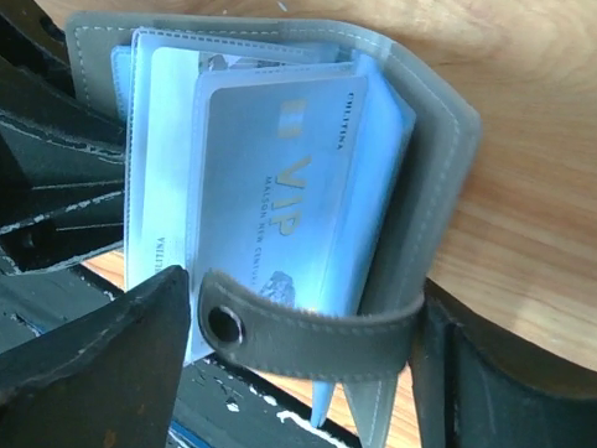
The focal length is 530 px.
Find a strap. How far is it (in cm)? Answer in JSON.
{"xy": [280, 340], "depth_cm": 11.2}
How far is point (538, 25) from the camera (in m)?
0.138
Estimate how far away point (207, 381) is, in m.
0.270
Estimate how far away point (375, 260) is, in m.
0.142
